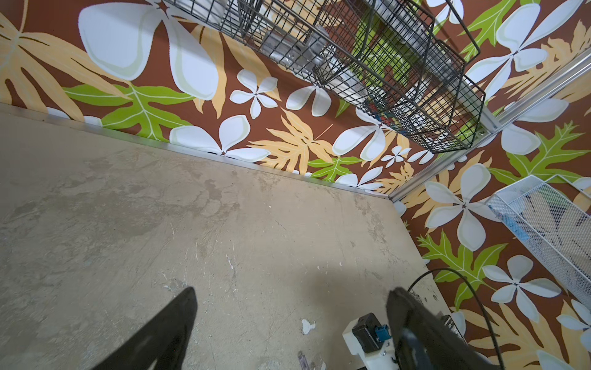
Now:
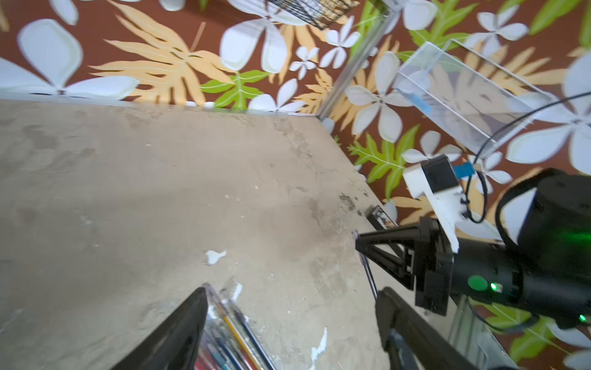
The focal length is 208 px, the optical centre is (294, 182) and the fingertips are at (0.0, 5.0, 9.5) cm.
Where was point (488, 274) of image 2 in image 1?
out of view
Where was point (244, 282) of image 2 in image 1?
[327, 362]
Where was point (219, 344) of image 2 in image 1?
out of view
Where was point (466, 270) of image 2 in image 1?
out of view
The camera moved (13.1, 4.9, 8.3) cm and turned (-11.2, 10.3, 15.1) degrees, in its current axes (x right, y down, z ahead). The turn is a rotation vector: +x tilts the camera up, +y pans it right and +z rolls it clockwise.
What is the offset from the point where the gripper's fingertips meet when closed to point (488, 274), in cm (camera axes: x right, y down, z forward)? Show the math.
Same point in image 1: out of view, so can't triangulate
Estimated depth: about 20.1 cm
Right of the camera: about 18.8 cm
Down from the camera: about 8.3 cm
From the fingertips = (right, down, depth) - fingertips = (18.8, 8.3, 20.1) - (0.0, 5.0, 9.5) = (18.8, 3.3, 10.6) cm
Between the fingers? no
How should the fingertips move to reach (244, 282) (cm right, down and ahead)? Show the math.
Same point in image 1: (327, 362)
Lens distortion: small
With the camera's turn undone = (327, 362) rotated by (11.2, -10.3, -15.1) degrees = (322, 290)
Shift in x = 322 - 244 = 78 px
Pixels from centre = 322 - 294 = 28 px
Depth = (focal length * move right - pixels from centre * move ahead) / shift = (208 * 13.1 - 28 * 8.3) / 78 = (2724.8 - 232.4) / 78 = 2492.4 / 78 = 32.0 cm
Right of the camera: about -7.7 cm
Down from the camera: about 14.4 cm
From the fingertips = (right, down, depth) - fingertips = (-7.7, 14.4, 32.0) - (0.0, 5.0, 9.5) = (-7.7, 9.4, 22.5) cm
Between the fingers? no
